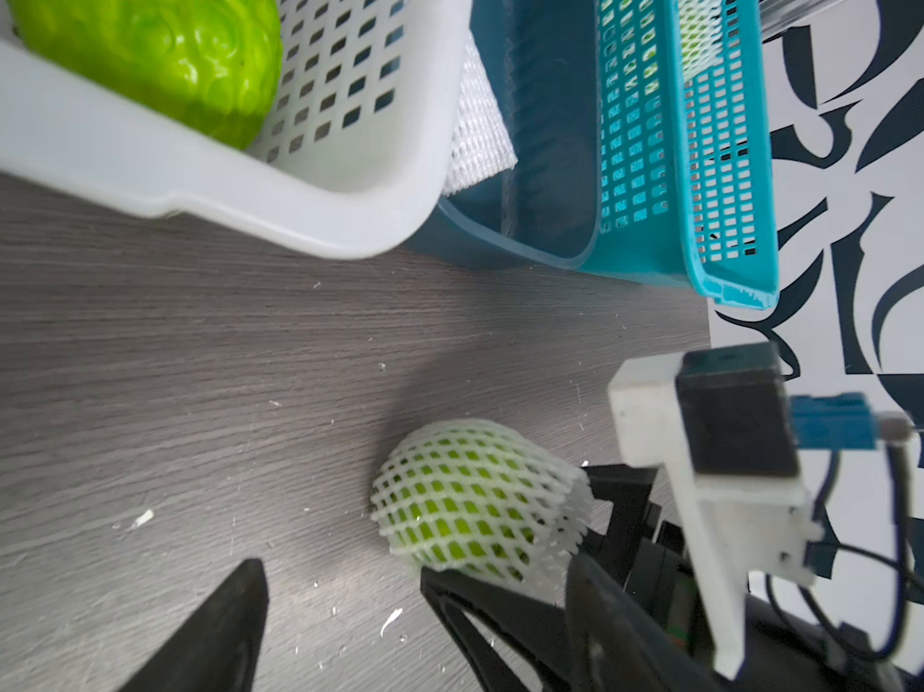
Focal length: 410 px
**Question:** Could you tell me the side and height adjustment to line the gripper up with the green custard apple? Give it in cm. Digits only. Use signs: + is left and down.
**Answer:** 5.7, -10.4

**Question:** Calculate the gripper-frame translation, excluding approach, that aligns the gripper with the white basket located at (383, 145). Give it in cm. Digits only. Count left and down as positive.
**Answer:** 0.7, -8.5

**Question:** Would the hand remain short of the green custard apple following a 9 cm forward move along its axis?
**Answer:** No

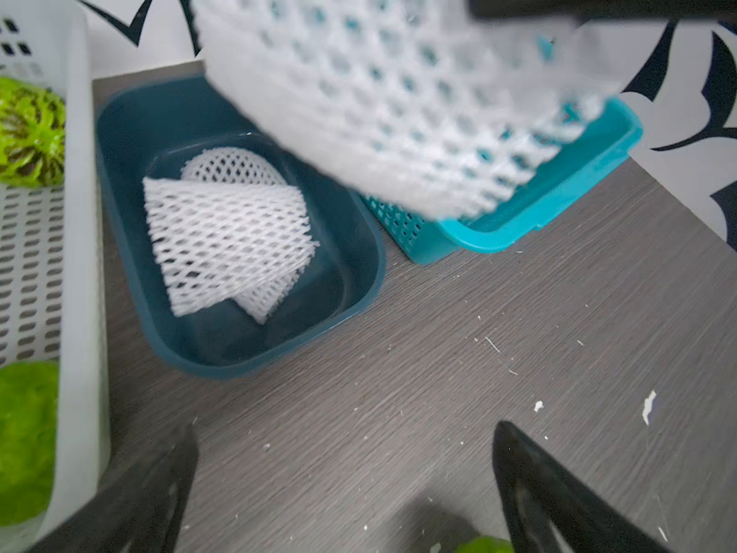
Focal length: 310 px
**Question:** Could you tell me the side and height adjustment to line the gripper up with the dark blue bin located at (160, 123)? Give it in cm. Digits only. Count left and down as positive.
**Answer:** 16.3, -7.0

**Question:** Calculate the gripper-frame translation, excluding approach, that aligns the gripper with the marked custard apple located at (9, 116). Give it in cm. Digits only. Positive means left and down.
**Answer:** 23.0, -7.8

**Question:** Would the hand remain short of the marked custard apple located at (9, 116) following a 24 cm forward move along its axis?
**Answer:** No

